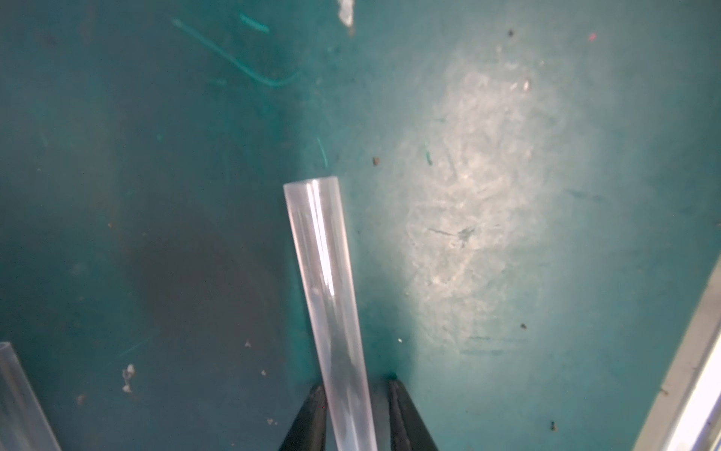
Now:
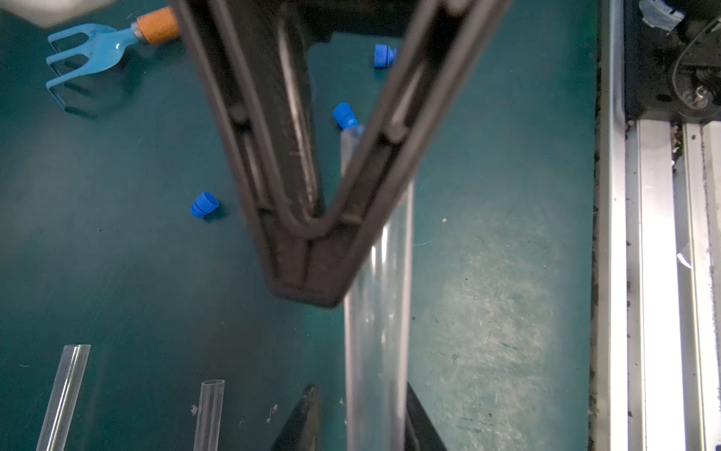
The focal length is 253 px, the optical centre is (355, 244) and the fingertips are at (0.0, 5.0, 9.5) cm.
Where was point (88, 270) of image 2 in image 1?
out of view
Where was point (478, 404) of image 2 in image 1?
[504, 312]
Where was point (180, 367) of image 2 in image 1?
out of view
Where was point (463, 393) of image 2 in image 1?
[477, 298]
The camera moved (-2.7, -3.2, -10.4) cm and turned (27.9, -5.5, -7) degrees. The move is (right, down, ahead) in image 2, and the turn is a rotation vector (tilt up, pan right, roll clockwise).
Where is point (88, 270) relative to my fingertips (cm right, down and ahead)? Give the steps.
In image 1: out of view, so can't triangulate
Depth by eye ≈ 21.8 cm
Right of the camera ≈ -23.1 cm
Down from the camera ≈ 1.9 cm
From the fingertips = (right, down, depth) − fingertips = (-23.1, 1.9, 21.8) − (0.0, 5.0, 9.5) = (-23.1, -3.1, 12.3) cm
Between the fingers? no
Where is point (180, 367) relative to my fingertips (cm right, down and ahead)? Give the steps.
In image 1: out of view, so can't triangulate
Depth by eye ≈ 19.0 cm
Right of the camera ≈ -13.2 cm
Down from the camera ≈ 8.5 cm
From the fingertips = (right, down, depth) − fingertips = (-13.2, 8.5, 19.0) − (0.0, 5.0, 9.5) = (-13.2, 3.5, 9.5) cm
Between the fingers? no
